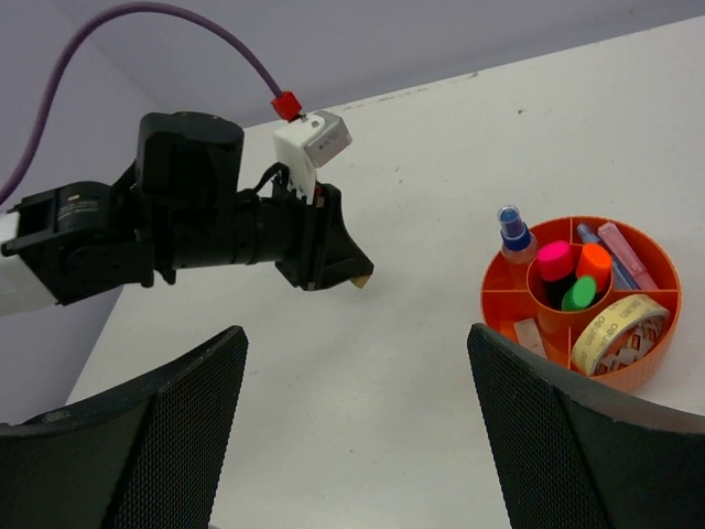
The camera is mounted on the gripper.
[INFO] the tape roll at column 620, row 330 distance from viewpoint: 28.8 centimetres
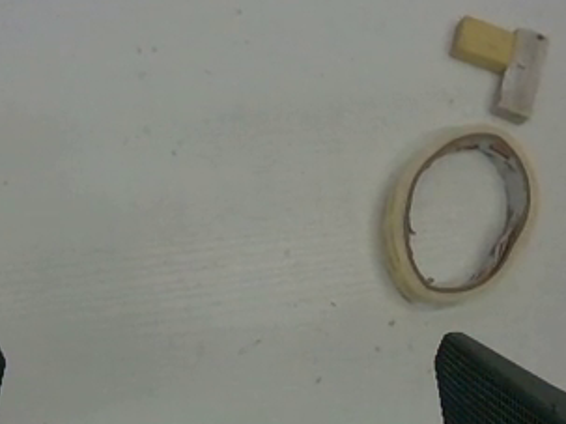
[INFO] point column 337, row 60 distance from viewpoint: 41.5 centimetres
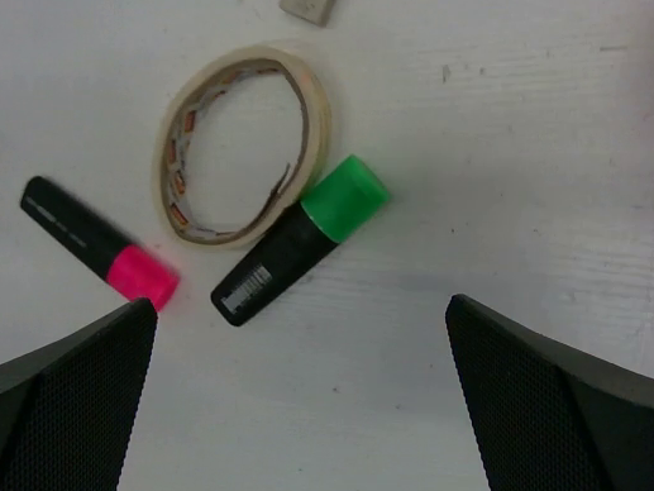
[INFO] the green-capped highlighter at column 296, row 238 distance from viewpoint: 23.0 centimetres
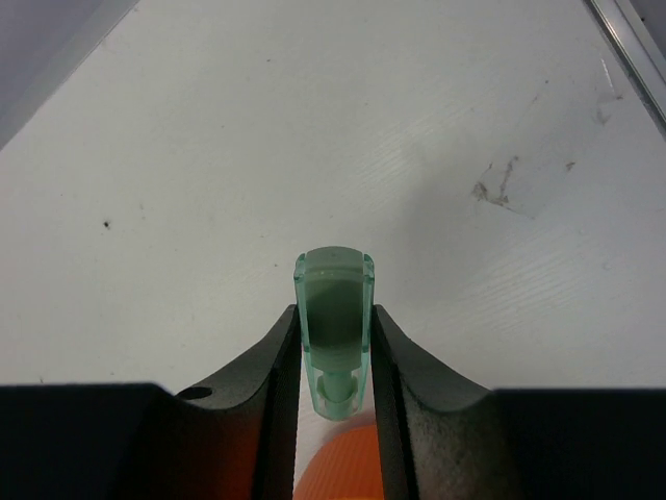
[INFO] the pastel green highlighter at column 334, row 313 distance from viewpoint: 13.5 centimetres
